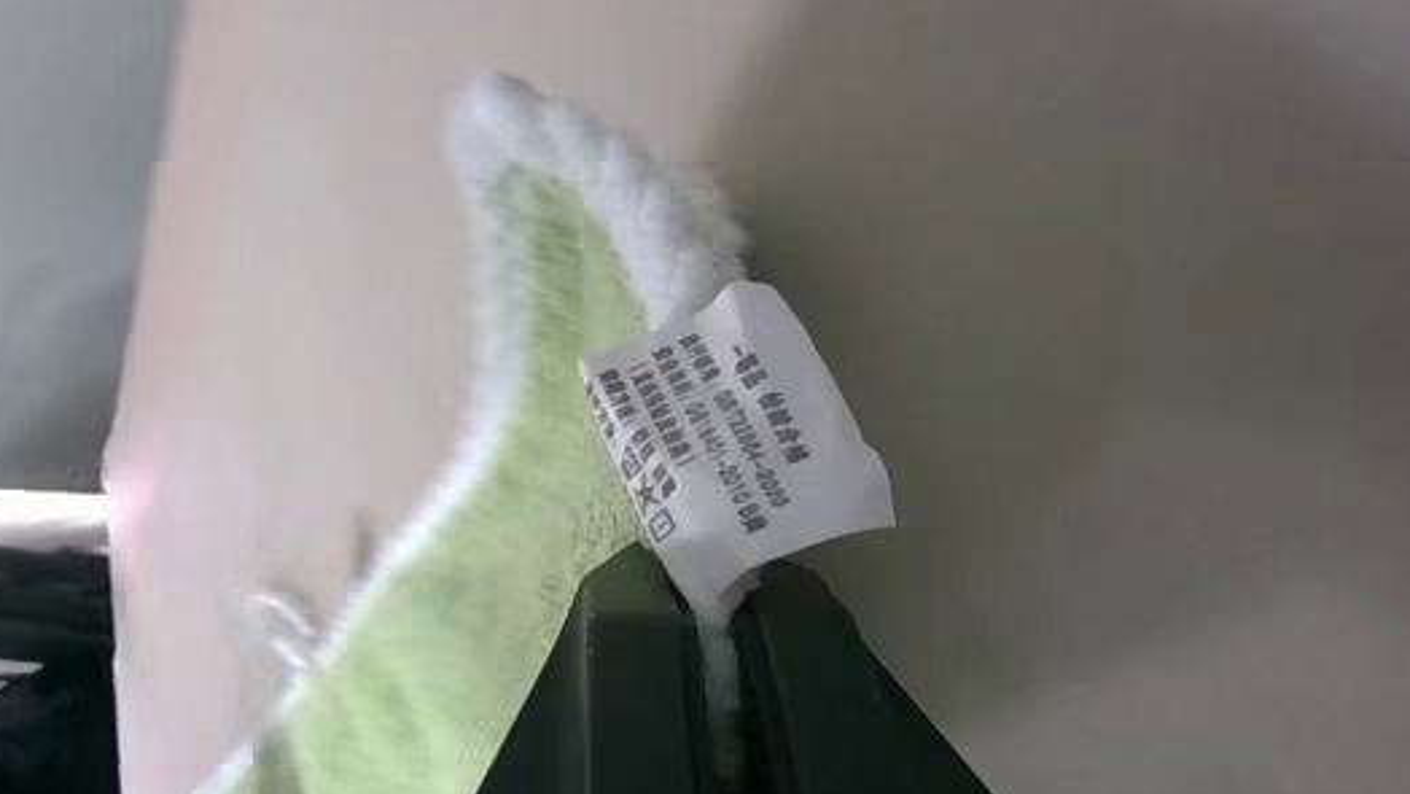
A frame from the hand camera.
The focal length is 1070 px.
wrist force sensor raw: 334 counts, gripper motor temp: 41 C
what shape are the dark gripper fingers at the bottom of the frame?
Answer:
tapered, narrowing toward the tips
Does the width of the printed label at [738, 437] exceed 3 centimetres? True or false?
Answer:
False
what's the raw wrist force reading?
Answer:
The wrist force sensor reads 334 counts.
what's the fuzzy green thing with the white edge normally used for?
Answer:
It looks like a towel or cleaning cloth, normally used for wiping or drying things.
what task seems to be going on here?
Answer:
picking up or moving a cloth
